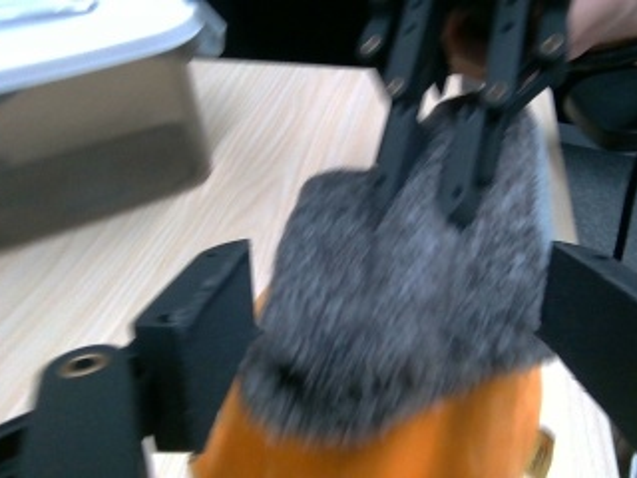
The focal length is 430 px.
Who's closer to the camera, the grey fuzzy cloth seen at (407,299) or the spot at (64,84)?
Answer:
the grey fuzzy cloth seen at (407,299)
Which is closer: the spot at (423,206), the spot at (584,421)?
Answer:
the spot at (423,206)
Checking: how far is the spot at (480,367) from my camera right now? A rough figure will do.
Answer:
131 mm
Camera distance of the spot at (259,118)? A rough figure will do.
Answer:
442 mm
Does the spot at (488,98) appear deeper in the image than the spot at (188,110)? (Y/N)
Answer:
N
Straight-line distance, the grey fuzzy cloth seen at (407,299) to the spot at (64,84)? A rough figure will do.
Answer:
261 mm
